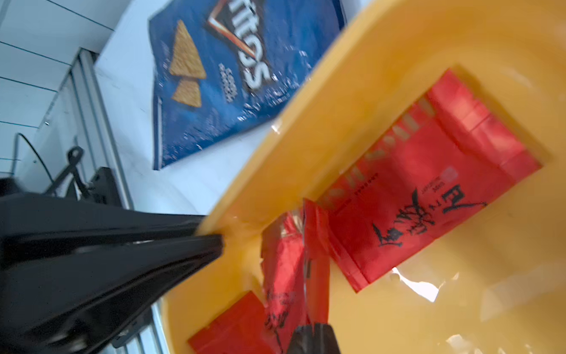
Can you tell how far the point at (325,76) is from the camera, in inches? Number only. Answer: 3.9
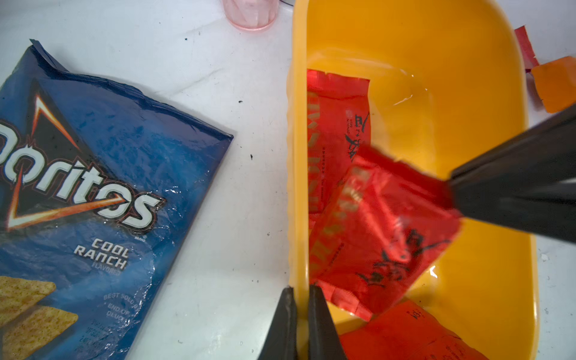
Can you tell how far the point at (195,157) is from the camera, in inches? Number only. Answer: 6.5
